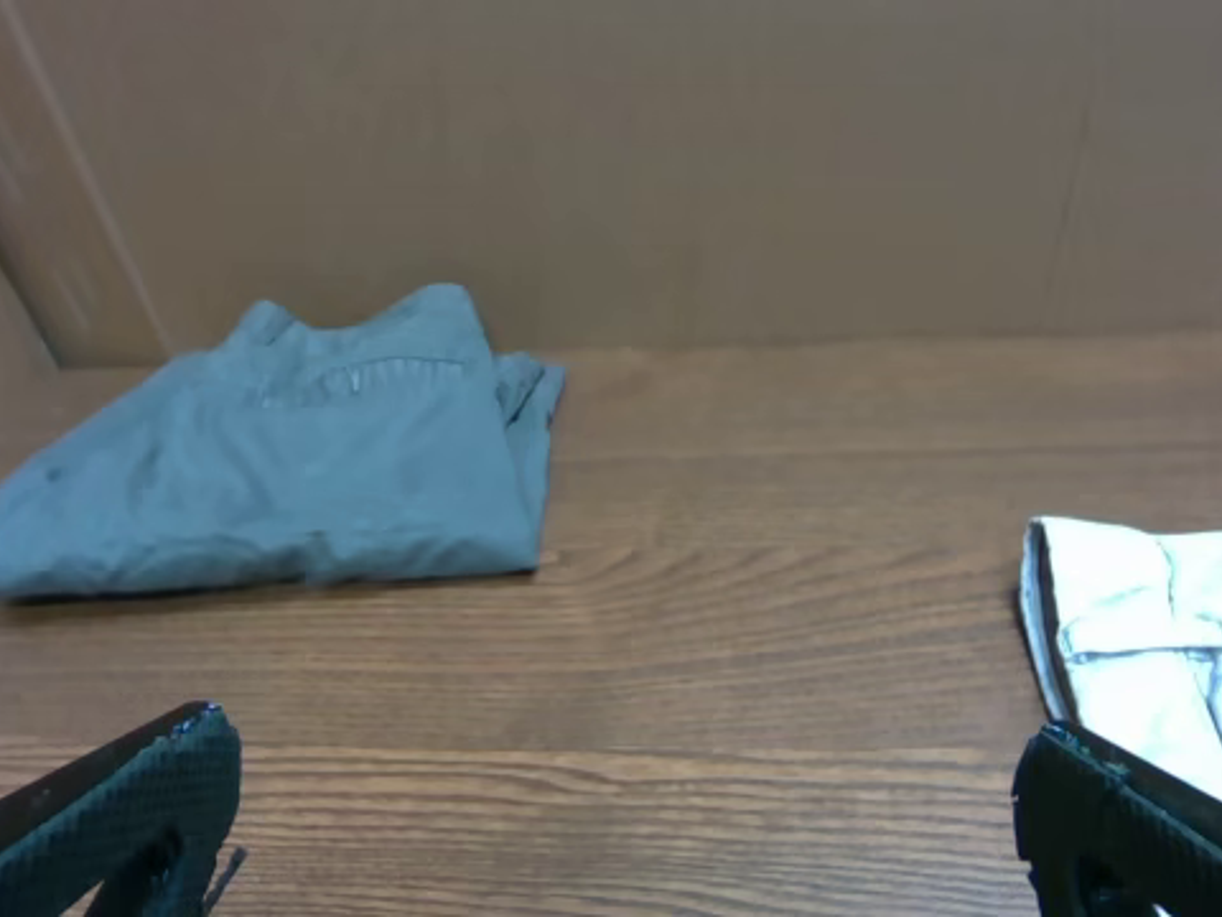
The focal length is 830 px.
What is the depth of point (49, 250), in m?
0.613
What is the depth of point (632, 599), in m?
0.373
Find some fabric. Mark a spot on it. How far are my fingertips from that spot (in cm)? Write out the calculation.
Where the fingertips would meet: pixel (625, 753), depth ~ 9.5 cm
Fabric: pixel (322, 457), depth ~ 43.7 cm
Ahead = object depth - fingertip depth = 43.7 - 9.5 = 34.2 cm
Right of the fingertips ~ -16.4 cm
Down from the fingertips ~ -3.6 cm
Distance = sqrt(ahead**2 + right**2 + down**2) = sqrt(34.2**2 + (-16.4)**2 + (-3.6)**2) = 38.1 cm
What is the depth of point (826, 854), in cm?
25.9
